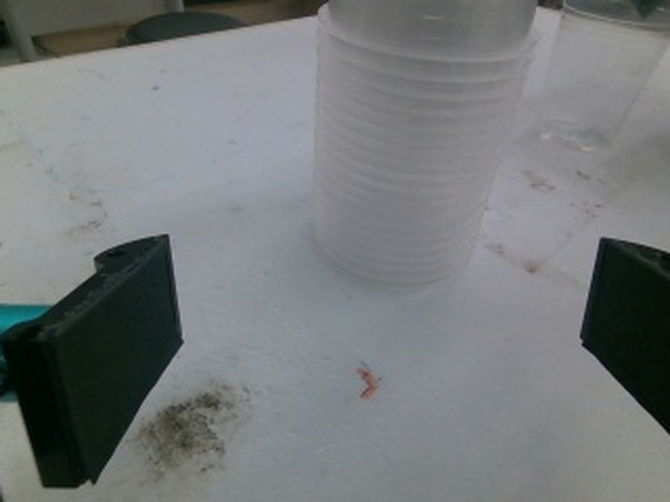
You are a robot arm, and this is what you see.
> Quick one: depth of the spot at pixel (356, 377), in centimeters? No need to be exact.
Depth: 15 cm.
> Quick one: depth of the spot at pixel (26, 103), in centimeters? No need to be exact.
I'd say 29 cm.
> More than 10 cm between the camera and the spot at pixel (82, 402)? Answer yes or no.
No.
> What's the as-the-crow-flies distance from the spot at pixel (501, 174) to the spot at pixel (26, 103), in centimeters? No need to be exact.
About 30 cm, straight-line.
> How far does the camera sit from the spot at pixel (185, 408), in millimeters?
Maybe 135 mm.
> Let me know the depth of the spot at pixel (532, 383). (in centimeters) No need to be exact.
The camera is 15 cm from the spot at pixel (532, 383).
